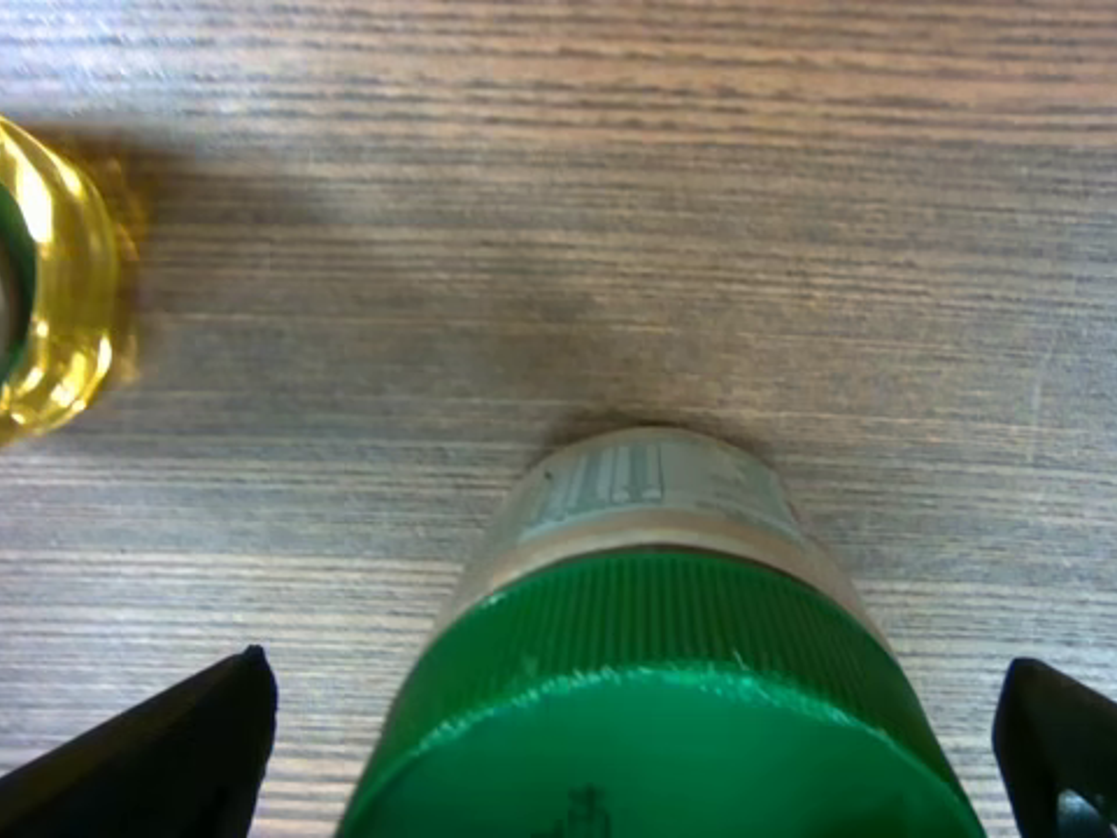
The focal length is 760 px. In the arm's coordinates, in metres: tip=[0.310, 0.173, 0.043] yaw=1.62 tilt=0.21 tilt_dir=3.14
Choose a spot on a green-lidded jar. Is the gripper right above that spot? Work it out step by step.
Green-lidded jar: at (655, 690)
Where the gripper would land: (632, 534)
Error right in the image ≈ 0.002 m
Error up in the image ≈ 0.019 m (as if seen from straight overhead; perspective puts the point's pixel below the landing spot)
Image right, in the arm's axes = (cos(yaw), sin(yaw)) = (cos(1.62), sin(1.62)) = (-0.049, 0.999)
Image up, in the arm's axes = (-sin(yaw), cos(yaw)) = (-0.999, -0.049)
Move = error right × image right + error up × image up = 0.002 × (-0.049, 0.999) + 0.019 × (-0.999, -0.049) = (-0.019, 0.001) m
Goal = tip + move = (0.310, 0.173) + (-0.019, 0.001) = (0.291, 0.174) m
Length of the move = √((-0.019)² + 0.001²) = 0.019 m
Lined up (within 0.02 m)? 0.019 < 0.02, so yes
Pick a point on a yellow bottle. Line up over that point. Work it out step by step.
Yellow bottle: at (15, 240)
Where the gripper would land: (632, 534)
Error right in the image ≈ -0.094 m
Error up in the image ≈ 0.057 m
Image right, in the arm's axes = (cos(yaw), sin(yaw)) = (cos(1.62), sin(1.62)) = (-0.049, 0.999)
Image up, in the arm's axes = (-sin(yaw), cos(yaw)) = (-0.999, -0.049)
Move = error right × image right + error up × image up = -0.094 × (-0.049, 0.999) + 0.057 × (-0.999, -0.049) = (-0.052, -0.097) m
Goal = tip + move = (0.310, 0.173) + (-0.052, -0.097) = (0.258, 0.076) m
Length of the move = √((-0.052)² + (-0.097)²) = 0.110 m
Lined up to begin with (within 0.02 m)? 0.110 ≥ 0.02, so no
